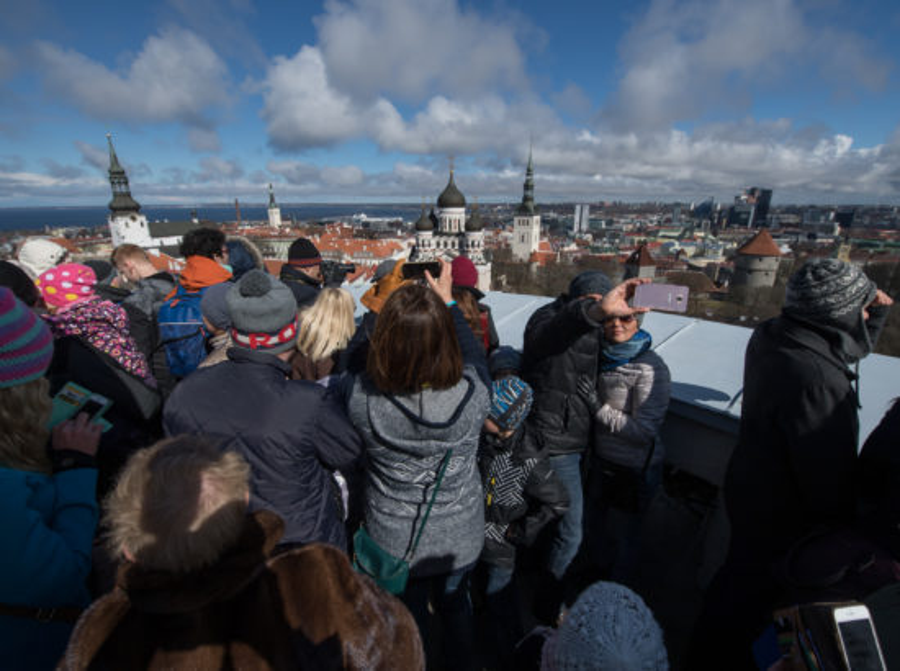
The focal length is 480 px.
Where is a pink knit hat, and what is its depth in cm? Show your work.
Position in the image: (66, 285)
Edges: (41, 290), (95, 279)
Size in the image = √((95 - 41)² + (290 - 279)²) = 55 px
Physical size ≈ 24.8 cm
Depth = focal length × physical size / size in the image = 480 × 24.8 / 55 = 216.4 cm
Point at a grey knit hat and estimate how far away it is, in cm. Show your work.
Position in the image: (828, 292)
Edges: (786, 293), (876, 290)
Size in the image = √((876 - 786)² + (293 - 290)²) = 90 px
Physical size ≈ 25.2 cm
Depth = focal length × physical size / size in the image = 480 × 25.2 / 90 = 134.4 cm
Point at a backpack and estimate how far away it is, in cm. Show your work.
Position in the image: (182, 331)
Edges: (180, 285), (182, 377)
Size in the image = √((182 - 180)² + (377 - 285)²) = 92 px
Physical size ≈ 43.1 cm
Depth = focal length × physical size / size in the image = 480 × 43.1 / 92 = 224.9 cm
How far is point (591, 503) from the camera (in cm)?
210.8
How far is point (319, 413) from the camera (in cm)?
140.2
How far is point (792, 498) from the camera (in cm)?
142.5
